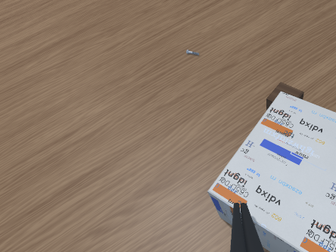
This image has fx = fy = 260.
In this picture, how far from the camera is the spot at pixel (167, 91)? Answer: Around 321 millimeters
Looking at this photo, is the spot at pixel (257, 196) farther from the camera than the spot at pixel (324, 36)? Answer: No
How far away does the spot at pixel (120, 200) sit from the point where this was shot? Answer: Around 255 millimeters
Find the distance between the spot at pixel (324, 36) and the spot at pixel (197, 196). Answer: Around 249 millimeters
